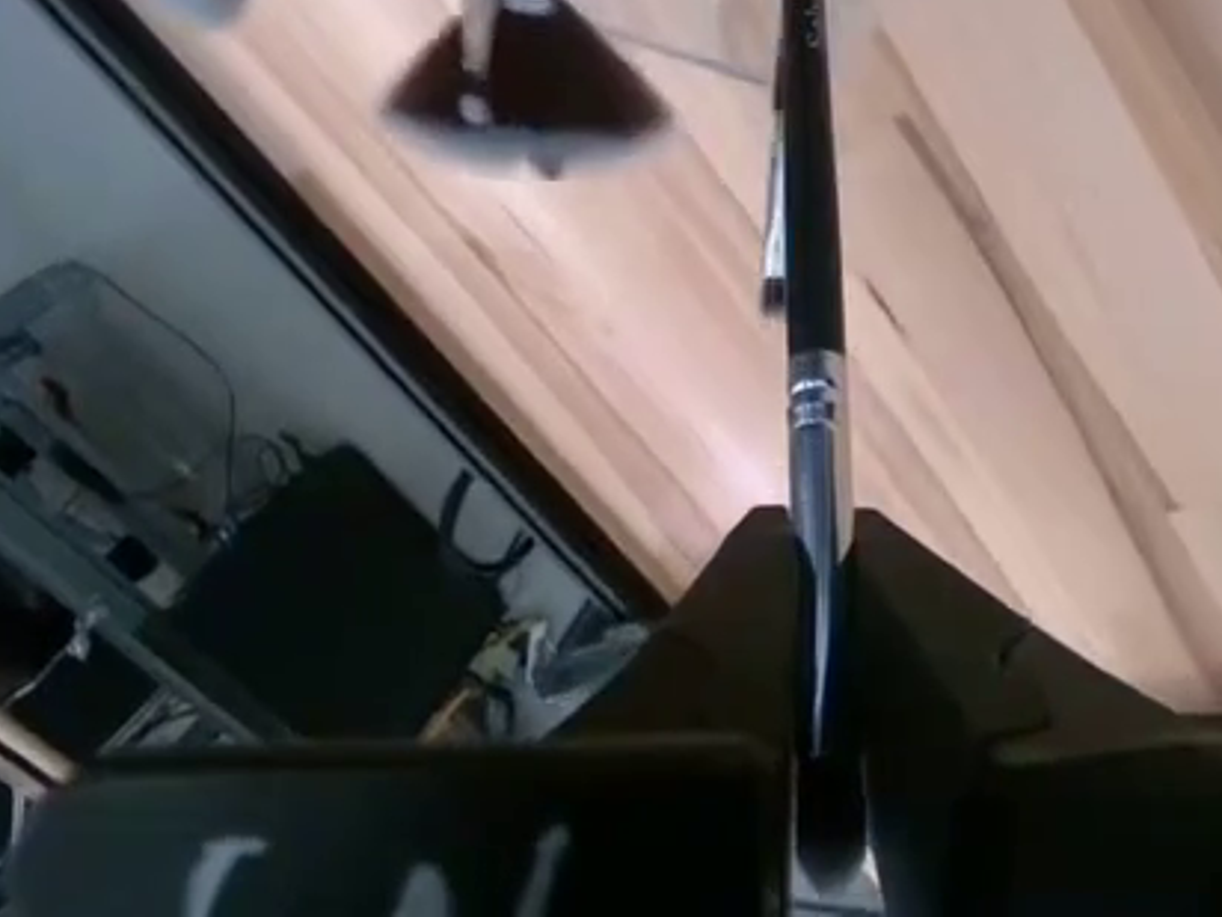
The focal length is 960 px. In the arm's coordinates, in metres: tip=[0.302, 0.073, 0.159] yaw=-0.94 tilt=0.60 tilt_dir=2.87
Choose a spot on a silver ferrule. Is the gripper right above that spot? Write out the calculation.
Silver ferrule: at (808, 488)
Where the gripper would land: (1119, 54)
Offset right in the image ~ 0.000 m
Offset up in the image ~ 0.017 m, after correcting for the viewing angle (in raw pixels, the point is below the landing spot)
Image right, in the arm's axes = (cos(yaw), sin(yaw)) = (cos(-0.94), sin(-0.94)) = (0.590, -0.808)
Image up, in the arm's axes = (-sin(yaw), cos(yaw)) = (0.808, 0.590)
Move = offset right * image right + offset up * image up = 0.000 * (0.590, -0.808) + 0.017 * (0.808, 0.590) = (0.014, 0.010) m
New position = tip + move = (0.302, 0.073) + (0.014, 0.010) = (0.316, 0.083) m
Length of the move = sqrt(0.014**2 + 0.010**2) = 0.017 m
Lined up (within 0.02 m)? 0.017 < 0.02, so yes
